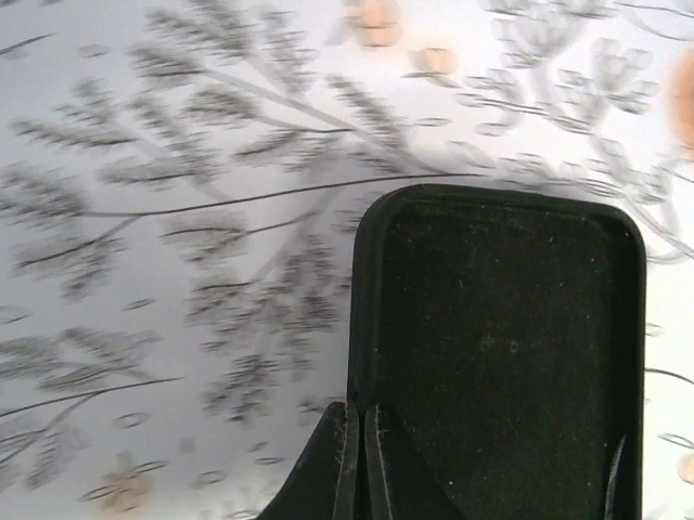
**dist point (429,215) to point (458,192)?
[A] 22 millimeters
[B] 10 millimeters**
B

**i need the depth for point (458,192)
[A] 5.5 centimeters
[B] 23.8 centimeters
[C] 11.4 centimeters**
C

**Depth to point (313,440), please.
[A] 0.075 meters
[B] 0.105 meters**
A

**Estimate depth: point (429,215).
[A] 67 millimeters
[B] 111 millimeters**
B

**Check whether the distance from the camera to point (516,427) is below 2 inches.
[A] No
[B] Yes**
A

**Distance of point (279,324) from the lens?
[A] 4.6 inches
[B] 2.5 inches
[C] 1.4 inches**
A

